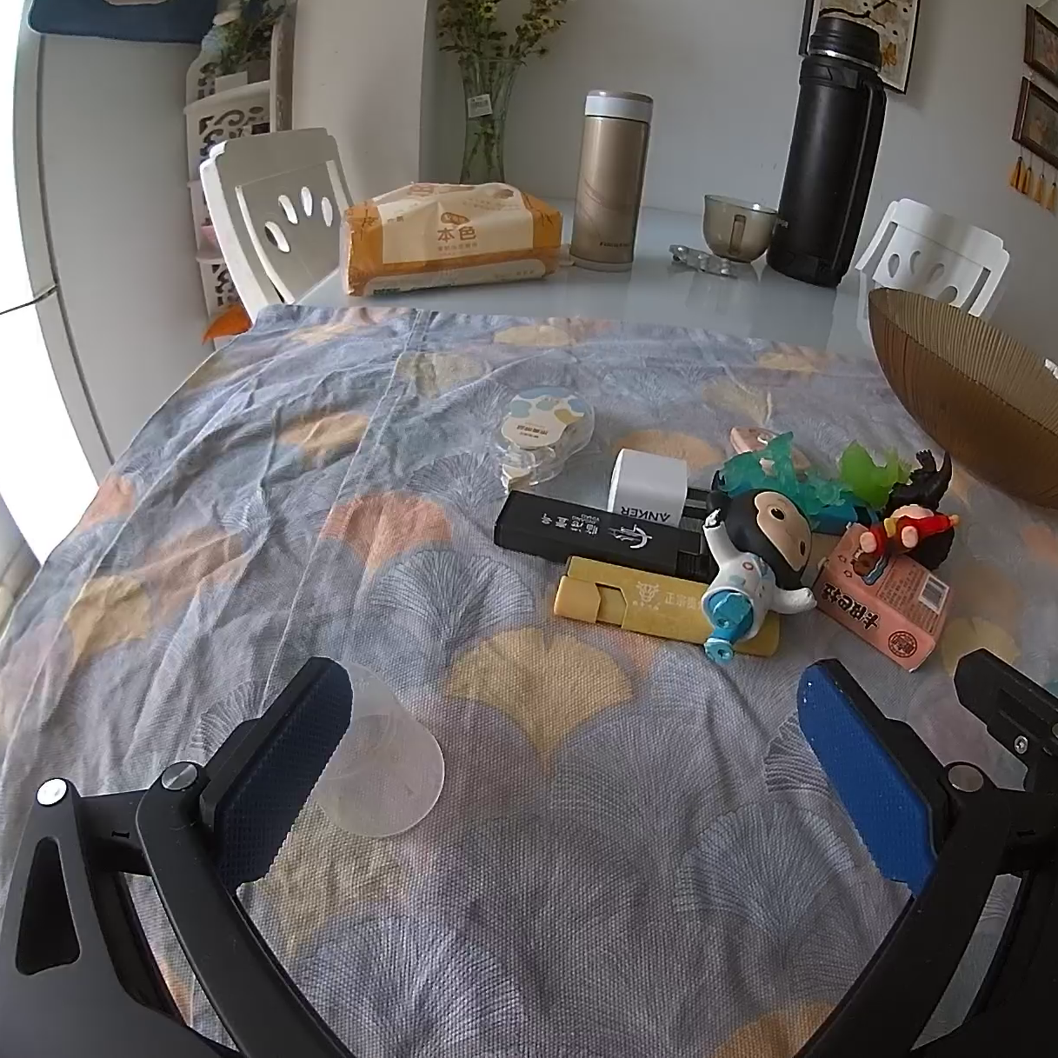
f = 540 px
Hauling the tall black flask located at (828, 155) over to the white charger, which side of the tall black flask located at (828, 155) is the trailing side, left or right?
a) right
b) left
a)
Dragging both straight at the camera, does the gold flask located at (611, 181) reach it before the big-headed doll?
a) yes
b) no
b)
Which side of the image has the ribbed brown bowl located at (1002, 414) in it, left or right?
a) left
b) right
b)
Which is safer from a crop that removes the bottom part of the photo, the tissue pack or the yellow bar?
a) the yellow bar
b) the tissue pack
b)
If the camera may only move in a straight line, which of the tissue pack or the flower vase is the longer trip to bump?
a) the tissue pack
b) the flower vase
b)
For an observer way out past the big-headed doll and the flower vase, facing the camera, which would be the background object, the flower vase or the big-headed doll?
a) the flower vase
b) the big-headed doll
b)
